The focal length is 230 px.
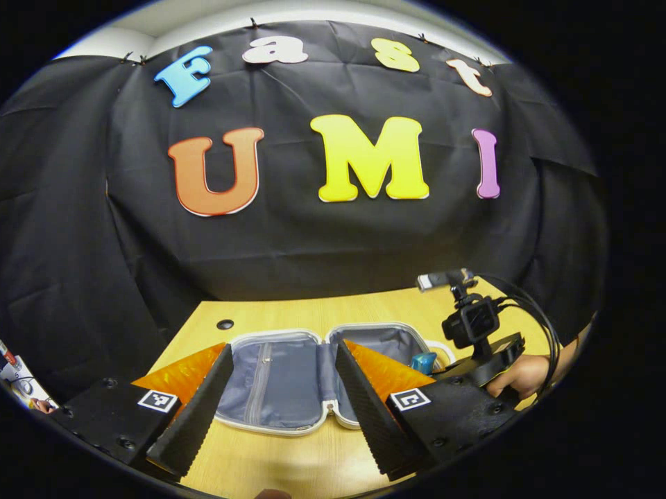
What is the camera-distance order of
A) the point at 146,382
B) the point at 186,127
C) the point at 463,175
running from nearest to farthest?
the point at 146,382 < the point at 186,127 < the point at 463,175

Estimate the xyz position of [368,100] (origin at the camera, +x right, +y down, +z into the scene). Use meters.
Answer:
(0.135, -0.501, 0.515)

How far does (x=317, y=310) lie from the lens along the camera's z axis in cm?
62.4

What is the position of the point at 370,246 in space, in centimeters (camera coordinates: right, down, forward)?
(11.1, -1.0, 64.6)

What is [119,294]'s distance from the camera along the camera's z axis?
0.441 metres

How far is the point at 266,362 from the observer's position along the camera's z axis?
355 millimetres

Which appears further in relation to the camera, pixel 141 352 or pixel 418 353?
pixel 141 352

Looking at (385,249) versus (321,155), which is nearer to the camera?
(321,155)

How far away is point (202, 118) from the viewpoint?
1.539ft

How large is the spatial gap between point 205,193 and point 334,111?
0.466 metres

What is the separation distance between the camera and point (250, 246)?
602mm

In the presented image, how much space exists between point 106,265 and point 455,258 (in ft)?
3.860

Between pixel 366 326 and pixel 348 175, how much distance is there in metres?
0.438

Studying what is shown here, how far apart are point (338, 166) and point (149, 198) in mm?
591

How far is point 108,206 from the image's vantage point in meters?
0.413

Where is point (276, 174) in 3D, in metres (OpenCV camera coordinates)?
(-0.147, -0.233, 0.556)

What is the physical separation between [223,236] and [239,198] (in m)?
0.138

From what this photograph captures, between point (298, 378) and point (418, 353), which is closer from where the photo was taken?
point (298, 378)

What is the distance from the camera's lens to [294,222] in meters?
0.598

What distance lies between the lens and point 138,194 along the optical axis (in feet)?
1.538

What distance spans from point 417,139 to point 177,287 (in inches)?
37.84

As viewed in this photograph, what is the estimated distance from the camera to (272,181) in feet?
1.836

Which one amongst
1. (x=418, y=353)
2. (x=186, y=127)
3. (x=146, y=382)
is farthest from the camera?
(x=186, y=127)
